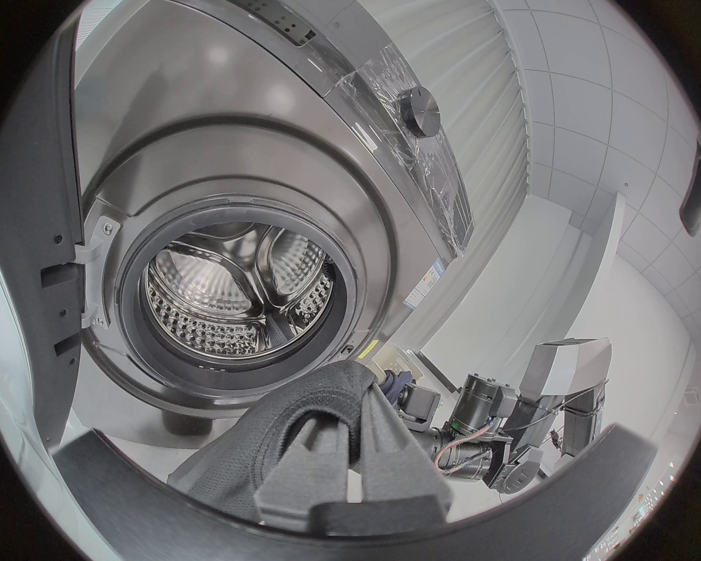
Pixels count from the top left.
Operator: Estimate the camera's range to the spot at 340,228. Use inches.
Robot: 8.5
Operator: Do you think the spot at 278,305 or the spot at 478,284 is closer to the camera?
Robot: spot at 278,305
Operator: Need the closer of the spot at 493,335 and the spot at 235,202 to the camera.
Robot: spot at 235,202
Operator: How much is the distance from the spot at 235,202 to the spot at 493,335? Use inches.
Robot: 99.9
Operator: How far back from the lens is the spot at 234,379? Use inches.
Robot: 11.1
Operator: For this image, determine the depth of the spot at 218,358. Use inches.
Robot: 11.7
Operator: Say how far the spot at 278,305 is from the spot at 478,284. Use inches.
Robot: 89.5
